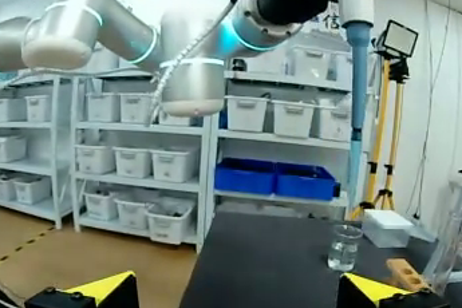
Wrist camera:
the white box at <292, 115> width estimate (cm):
24.4
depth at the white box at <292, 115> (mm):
1825
